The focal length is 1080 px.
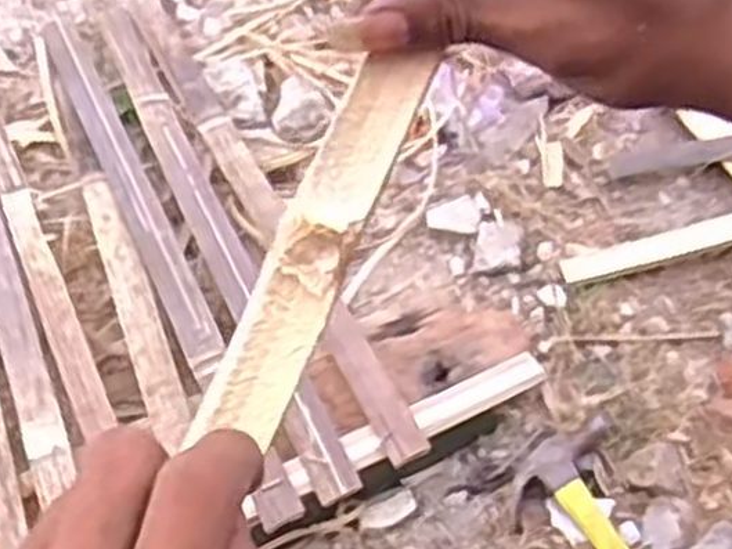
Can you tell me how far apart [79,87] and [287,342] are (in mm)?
696

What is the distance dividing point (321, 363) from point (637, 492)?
0.246 m

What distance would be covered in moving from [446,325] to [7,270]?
332 millimetres

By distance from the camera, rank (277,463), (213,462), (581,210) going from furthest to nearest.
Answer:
(581,210)
(277,463)
(213,462)

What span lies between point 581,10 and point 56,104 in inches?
28.49

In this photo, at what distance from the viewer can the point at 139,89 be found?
3.117ft

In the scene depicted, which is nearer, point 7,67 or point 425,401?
point 425,401

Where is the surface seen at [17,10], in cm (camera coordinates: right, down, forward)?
(-32.1, -24.2, 103.8)

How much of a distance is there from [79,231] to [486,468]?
0.378 m

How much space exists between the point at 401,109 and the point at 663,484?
522 millimetres

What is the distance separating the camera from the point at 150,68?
966 millimetres

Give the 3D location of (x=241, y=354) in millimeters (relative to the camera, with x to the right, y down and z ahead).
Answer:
(-35, 23, 306)

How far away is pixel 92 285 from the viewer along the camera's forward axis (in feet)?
2.852

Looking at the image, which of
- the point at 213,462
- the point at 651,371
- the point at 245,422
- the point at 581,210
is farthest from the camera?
the point at 581,210

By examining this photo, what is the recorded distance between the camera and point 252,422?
0.305 meters

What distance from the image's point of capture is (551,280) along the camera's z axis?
86.5 centimetres

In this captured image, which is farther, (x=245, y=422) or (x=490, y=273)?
(x=490, y=273)

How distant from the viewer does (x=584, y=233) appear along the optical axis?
35.40 inches

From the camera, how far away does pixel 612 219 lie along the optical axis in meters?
0.911

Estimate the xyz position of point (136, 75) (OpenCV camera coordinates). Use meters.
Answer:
(-0.197, -0.171, 0.961)

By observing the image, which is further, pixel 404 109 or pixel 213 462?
pixel 404 109

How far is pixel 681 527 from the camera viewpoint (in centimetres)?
74.5

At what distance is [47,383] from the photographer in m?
0.766
